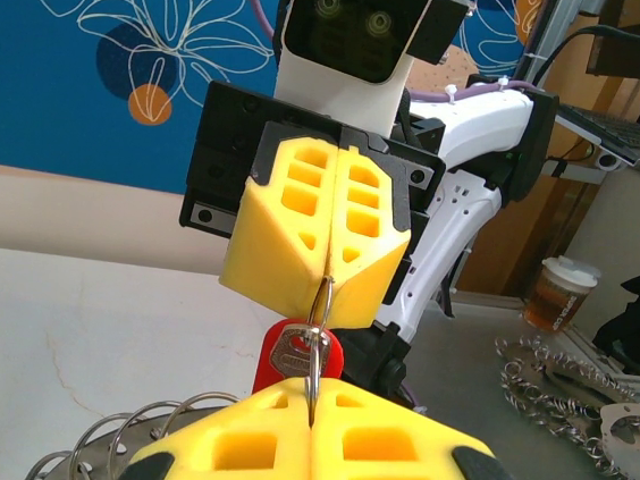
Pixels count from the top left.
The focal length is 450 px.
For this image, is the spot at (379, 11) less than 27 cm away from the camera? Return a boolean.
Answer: true
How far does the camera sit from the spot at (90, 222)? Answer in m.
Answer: 0.716
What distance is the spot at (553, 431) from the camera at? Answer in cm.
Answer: 61.4
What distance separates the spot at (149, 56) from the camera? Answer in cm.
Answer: 62.0
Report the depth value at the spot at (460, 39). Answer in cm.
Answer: 67.9
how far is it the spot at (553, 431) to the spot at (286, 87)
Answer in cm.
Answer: 63.5
